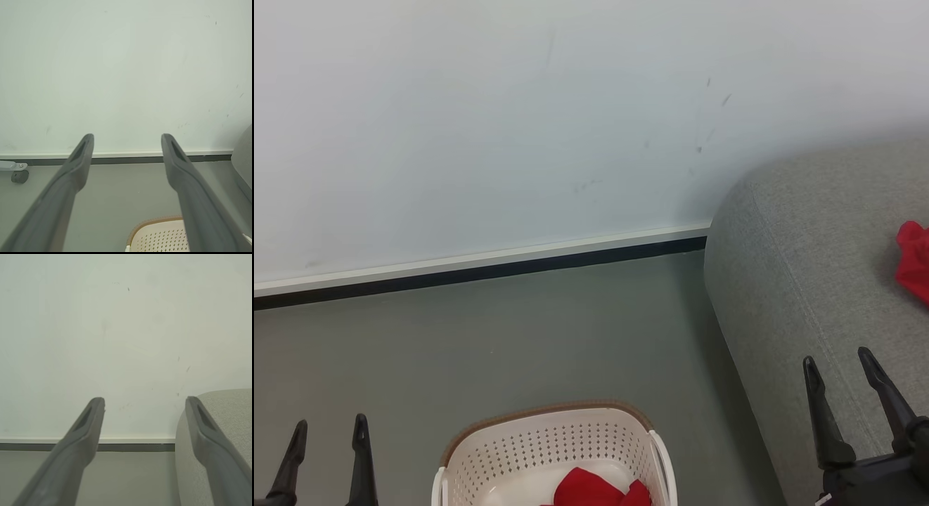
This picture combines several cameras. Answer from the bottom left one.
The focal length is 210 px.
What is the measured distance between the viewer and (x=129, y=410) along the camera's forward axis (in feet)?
2.443

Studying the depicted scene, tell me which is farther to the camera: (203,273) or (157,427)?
(157,427)

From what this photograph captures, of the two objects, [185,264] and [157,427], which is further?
[157,427]

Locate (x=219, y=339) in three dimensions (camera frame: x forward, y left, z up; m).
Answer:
(0.605, -0.286, 0.126)

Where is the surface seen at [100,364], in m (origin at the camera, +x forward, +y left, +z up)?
(0.699, 0.084, 0.050)

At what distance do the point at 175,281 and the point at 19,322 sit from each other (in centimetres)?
49.5

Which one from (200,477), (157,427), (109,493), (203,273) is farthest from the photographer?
(157,427)

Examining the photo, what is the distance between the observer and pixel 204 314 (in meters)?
0.588

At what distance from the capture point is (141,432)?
0.773 m

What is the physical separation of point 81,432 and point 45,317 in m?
0.666

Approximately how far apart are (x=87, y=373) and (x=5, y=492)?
1.633 ft

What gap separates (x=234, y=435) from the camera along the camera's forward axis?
1.116ft

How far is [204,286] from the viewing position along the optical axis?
56.4cm

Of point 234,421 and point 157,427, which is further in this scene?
point 157,427

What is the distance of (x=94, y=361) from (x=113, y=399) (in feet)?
0.491

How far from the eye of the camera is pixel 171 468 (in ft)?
2.316

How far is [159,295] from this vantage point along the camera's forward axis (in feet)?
1.947

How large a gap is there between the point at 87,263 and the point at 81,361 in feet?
0.940

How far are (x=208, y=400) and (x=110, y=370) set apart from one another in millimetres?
348

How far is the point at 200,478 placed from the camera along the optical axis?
33.0cm

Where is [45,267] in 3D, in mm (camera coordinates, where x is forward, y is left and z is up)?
(619, 227, 317)

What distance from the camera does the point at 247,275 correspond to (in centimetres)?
53.3

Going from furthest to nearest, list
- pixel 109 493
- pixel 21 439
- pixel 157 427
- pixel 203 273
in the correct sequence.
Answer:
pixel 21 439 → pixel 157 427 → pixel 109 493 → pixel 203 273
